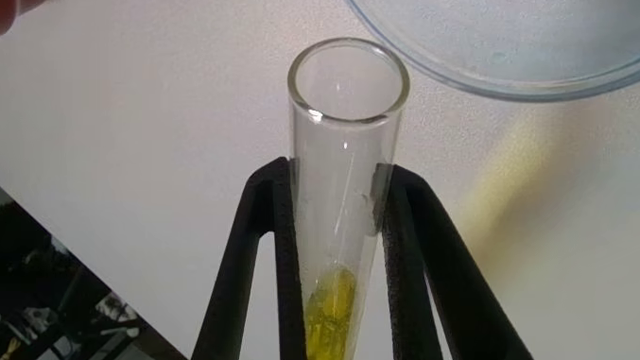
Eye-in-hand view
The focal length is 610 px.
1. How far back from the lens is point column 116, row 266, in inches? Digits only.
17.3
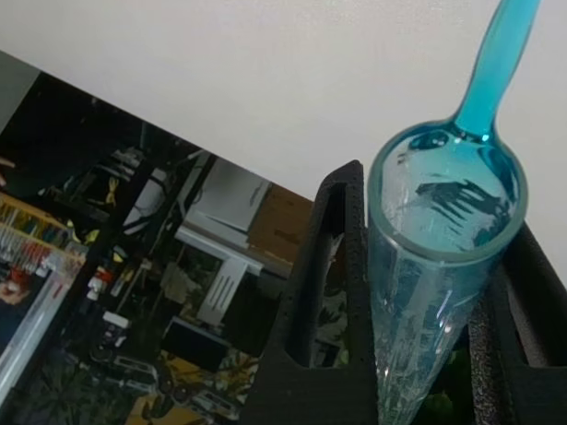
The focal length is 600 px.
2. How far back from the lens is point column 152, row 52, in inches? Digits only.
13.9
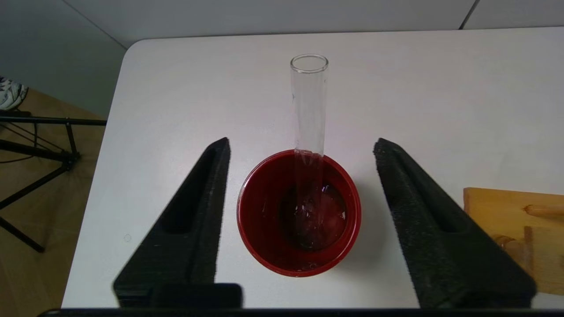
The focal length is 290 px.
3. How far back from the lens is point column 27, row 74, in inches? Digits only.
22.4
